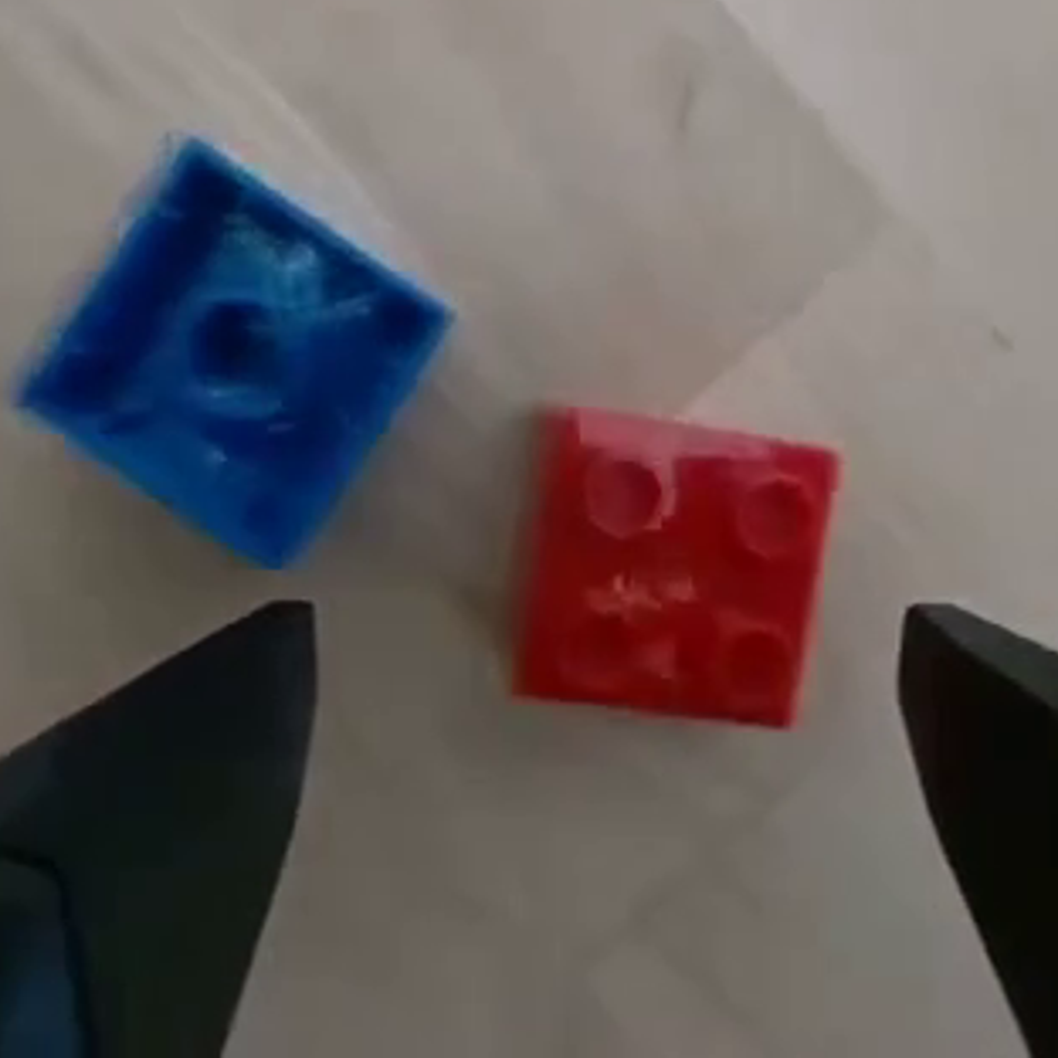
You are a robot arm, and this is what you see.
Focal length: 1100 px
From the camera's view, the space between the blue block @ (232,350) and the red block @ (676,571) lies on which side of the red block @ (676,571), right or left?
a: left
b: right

a

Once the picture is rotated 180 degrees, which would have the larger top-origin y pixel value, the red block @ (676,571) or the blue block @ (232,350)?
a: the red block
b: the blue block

b

